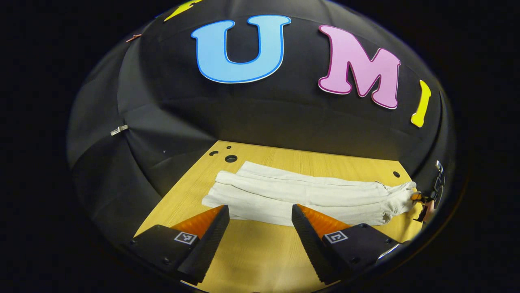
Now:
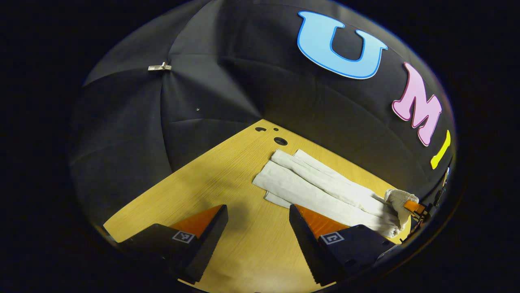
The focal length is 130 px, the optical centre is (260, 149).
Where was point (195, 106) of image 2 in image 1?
[161, 149]
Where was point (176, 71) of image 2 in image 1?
[132, 127]
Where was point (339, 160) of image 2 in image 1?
[295, 156]
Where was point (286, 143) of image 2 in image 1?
[236, 158]
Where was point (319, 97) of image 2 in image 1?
[243, 109]
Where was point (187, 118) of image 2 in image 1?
[159, 160]
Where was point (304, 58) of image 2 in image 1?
[211, 82]
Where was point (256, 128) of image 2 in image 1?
[210, 153]
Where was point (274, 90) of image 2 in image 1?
[208, 117]
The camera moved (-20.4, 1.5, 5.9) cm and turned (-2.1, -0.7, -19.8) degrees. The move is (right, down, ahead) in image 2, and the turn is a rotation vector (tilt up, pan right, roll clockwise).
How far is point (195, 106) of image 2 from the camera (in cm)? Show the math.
In image 1: (161, 149)
Lens distortion: too large to triangulate
Depth ≈ 48.4 cm
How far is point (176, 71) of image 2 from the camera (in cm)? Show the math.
In image 1: (132, 127)
Lens distortion: too large to triangulate
Depth ≈ 34.8 cm
